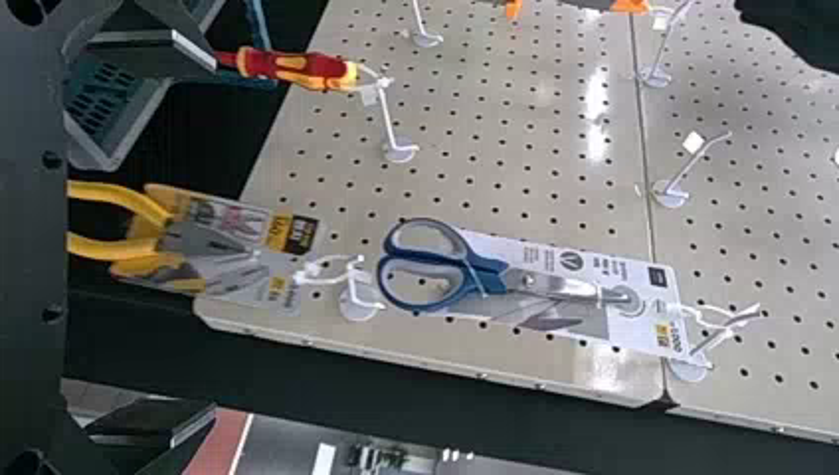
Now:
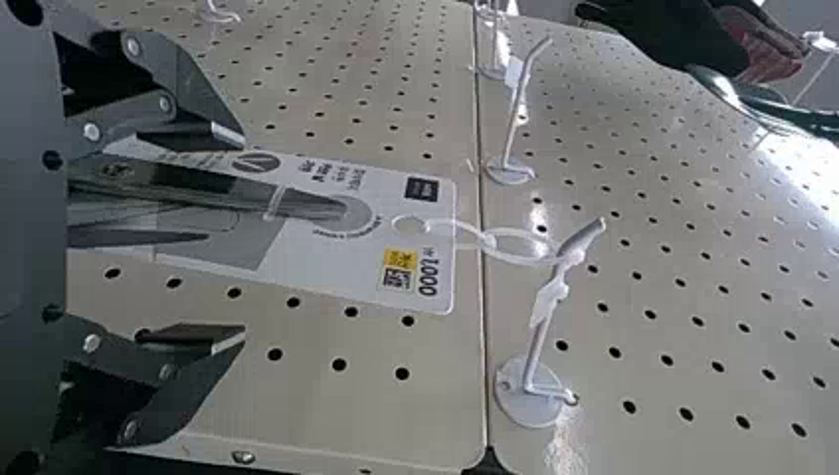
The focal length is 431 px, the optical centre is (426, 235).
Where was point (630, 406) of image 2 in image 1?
[744, 372]
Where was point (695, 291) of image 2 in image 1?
[800, 296]
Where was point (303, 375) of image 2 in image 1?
[566, 348]
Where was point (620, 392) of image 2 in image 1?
[738, 362]
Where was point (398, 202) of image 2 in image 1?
[648, 288]
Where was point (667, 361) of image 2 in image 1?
[771, 344]
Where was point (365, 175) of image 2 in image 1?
[626, 267]
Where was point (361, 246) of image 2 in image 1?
[643, 322]
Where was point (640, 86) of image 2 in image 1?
[785, 78]
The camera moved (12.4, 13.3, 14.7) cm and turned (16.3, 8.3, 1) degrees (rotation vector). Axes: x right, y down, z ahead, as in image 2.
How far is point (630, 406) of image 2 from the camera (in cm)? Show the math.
In image 1: (744, 372)
Lens distortion: small
Without the rotation = (744, 372) rotated by (-16.3, -8.3, -1) degrees = (694, 497)
Parallax in y = 497 - 406 = 91 px
Pixels from centre = 497 - 235 = 262 px
Depth = (focal length * move down - pixels from centre * move ahead) / parallax = (431 * 13.3 - 262 * 14.7) / 91 = (5732.3 - 3851.4) / 91 = 1880.9 / 91 = 20.7 cm
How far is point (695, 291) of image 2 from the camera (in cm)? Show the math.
In image 1: (800, 296)
Lens distortion: small
Without the rotation = (800, 296) rotated by (-16.3, -8.3, -1) degrees = (727, 410)
Parallax in y = 410 - 291 = 119 px
Pixels from centre = 410 - 235 = 175 px
Depth = (focal length * move down - pixels from centre * move ahead) / parallax = (431 * 13.3 - 175 * 14.7) / 119 = (5732.3 - 2572.5) / 119 = 3159.8 / 119 = 26.6 cm
